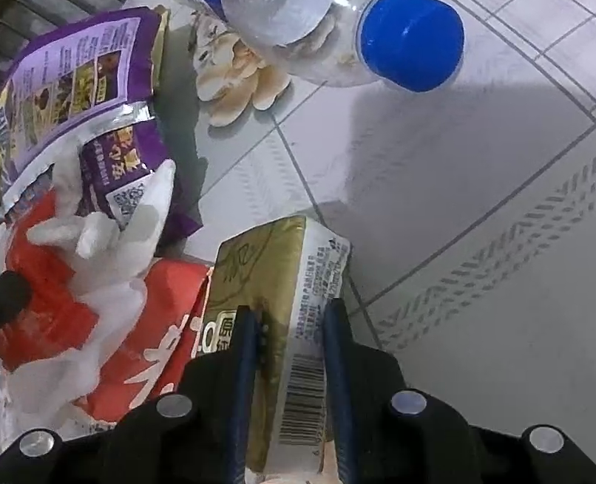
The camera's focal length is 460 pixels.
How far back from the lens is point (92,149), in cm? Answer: 21.7 cm.
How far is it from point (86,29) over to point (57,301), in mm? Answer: 168 mm.
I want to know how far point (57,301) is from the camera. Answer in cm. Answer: 18.0 cm.
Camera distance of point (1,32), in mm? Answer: 1811 mm.
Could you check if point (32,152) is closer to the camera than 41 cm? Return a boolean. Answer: True
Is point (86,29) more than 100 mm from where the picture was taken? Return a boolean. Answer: True
